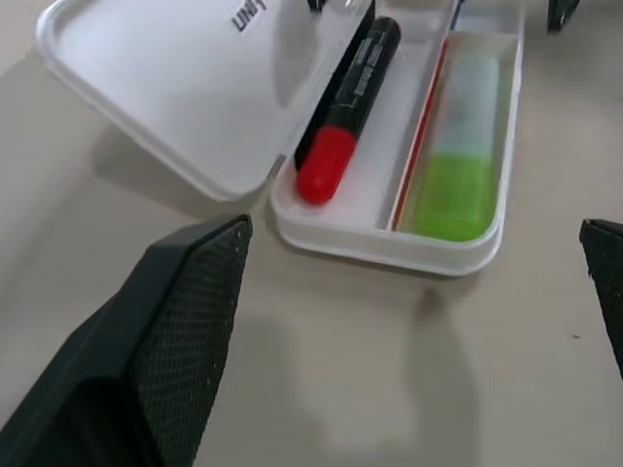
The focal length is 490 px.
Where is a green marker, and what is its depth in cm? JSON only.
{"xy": [455, 189], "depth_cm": 17.9}
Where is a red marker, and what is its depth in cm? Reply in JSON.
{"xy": [323, 170], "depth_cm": 18.7}
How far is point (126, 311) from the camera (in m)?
0.06
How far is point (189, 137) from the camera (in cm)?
16.6
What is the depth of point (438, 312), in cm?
16.5
